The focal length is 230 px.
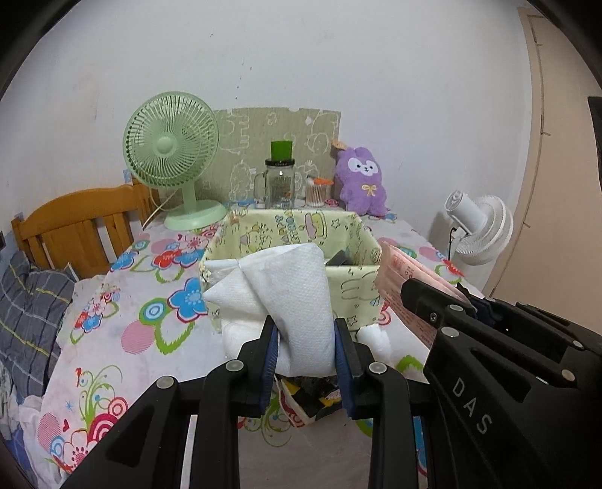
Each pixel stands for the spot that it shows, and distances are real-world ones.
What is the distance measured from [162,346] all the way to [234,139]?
56.6 cm

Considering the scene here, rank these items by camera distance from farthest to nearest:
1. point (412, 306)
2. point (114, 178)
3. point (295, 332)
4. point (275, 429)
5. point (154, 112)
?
point (114, 178) → point (154, 112) → point (275, 429) → point (412, 306) → point (295, 332)

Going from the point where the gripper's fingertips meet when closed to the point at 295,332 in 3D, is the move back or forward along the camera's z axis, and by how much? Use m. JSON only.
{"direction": "back", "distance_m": 0.033}

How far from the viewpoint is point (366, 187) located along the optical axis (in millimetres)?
579

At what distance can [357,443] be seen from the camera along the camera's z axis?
6.23 inches

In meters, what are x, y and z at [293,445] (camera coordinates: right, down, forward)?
(-0.009, 0.161, 0.158)

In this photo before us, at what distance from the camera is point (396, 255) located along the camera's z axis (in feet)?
0.55

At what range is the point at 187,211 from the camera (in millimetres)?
533

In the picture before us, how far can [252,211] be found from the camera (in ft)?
1.09

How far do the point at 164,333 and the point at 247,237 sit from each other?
18.8 centimetres

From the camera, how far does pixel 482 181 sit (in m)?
0.77

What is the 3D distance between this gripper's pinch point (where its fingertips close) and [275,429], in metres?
0.13

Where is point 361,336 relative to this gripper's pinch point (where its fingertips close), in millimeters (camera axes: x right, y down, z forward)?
(68, 52, 129)

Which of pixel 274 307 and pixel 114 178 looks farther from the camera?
pixel 114 178

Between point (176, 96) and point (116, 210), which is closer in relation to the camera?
point (176, 96)

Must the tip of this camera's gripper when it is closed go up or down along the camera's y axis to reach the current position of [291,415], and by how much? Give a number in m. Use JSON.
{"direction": "down", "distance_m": 0.109}

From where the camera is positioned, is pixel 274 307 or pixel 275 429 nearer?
pixel 274 307

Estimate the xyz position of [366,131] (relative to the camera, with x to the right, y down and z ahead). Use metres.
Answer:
(0.196, -0.410, 0.618)

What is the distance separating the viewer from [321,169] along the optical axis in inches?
26.33

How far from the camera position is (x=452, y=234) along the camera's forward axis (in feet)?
2.30

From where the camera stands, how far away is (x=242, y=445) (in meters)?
0.15

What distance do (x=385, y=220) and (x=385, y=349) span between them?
43.1 cm

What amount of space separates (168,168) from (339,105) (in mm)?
500

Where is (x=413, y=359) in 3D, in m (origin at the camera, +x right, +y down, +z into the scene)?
(0.130, 0.115, 0.237)

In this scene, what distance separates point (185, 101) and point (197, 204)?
0.31m

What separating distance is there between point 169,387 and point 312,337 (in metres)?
0.06

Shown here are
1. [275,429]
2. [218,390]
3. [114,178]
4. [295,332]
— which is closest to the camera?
[218,390]
